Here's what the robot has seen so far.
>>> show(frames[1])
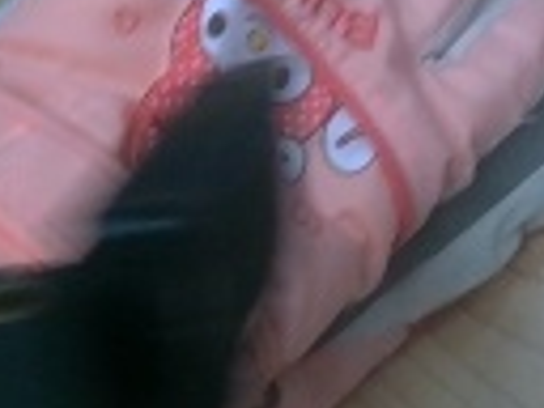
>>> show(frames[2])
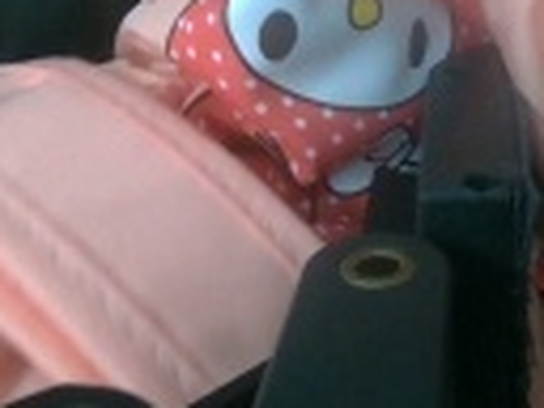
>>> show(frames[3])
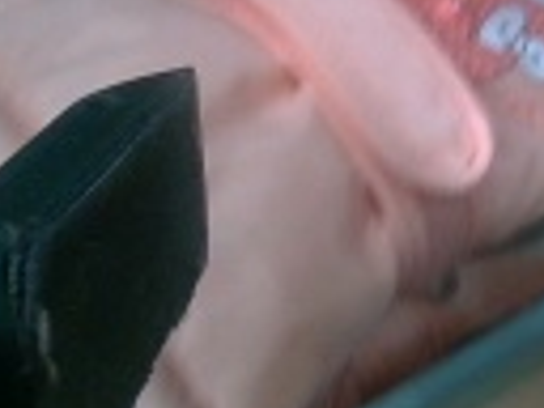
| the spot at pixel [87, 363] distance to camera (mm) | 77 |
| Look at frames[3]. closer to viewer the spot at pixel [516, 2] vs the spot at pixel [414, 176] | spot at pixel [414, 176] |
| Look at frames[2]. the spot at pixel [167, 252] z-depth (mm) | 85 |
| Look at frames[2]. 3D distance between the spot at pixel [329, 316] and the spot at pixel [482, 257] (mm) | 16 |
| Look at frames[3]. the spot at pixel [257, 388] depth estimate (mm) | 133 |
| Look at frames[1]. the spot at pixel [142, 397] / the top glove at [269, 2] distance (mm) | 114 |
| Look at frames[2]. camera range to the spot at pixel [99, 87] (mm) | 88 |
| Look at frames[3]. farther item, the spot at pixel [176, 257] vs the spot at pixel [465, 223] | spot at pixel [465, 223] |
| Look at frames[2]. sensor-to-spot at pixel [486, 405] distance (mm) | 77 |
